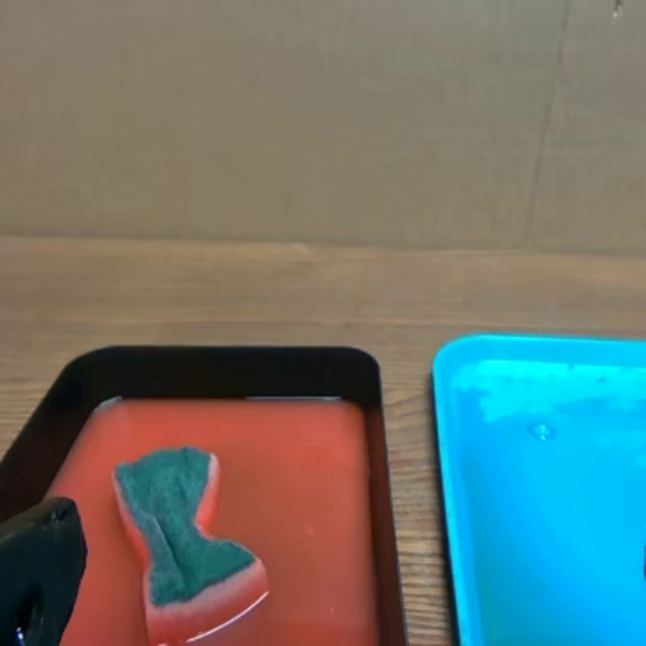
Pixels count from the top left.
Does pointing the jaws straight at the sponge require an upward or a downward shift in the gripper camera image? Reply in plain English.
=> Shift down, then it points at the sponge.
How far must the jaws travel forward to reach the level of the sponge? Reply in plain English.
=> Still 9.9 centimeters.
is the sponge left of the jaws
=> Yes
